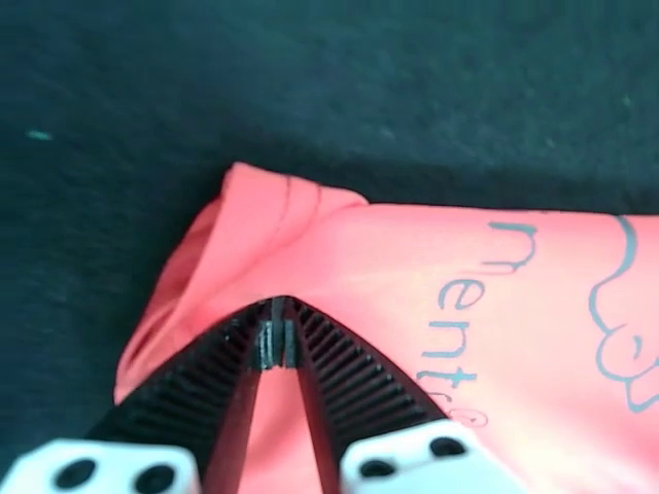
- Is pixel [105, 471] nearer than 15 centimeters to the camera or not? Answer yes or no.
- yes
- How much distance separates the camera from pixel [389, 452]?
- 7.7 centimeters
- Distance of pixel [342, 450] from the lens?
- 8.0 centimeters
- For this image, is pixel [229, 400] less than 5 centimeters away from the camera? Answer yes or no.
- no
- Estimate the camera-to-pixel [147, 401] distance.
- 8.7 centimeters
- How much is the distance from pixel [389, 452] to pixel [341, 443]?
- 0.9 centimeters
